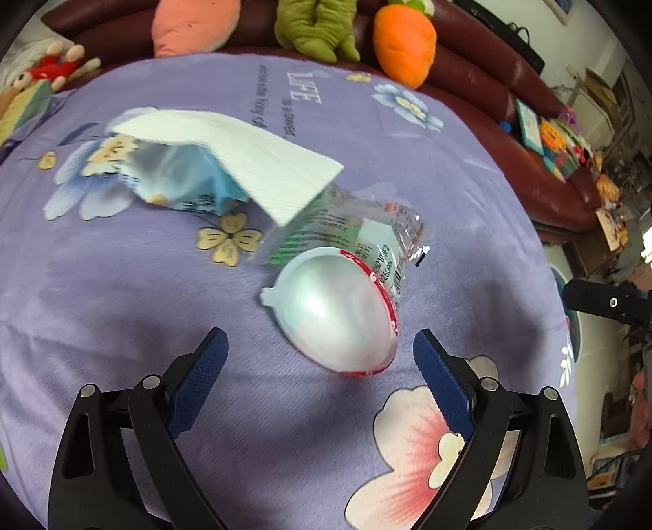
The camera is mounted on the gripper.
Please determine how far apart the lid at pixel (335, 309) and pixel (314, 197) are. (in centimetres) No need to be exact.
6 centimetres
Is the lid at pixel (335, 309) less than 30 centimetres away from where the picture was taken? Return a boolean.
True
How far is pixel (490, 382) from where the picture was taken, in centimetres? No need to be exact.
The camera is 7 centimetres from pixel (490, 382).
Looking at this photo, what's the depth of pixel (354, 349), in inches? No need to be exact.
Estimated at 5 inches.
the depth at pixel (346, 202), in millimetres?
Pixel (346, 202) sits about 140 millimetres away.
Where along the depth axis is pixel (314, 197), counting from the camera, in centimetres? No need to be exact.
Somewhere near 13 centimetres.
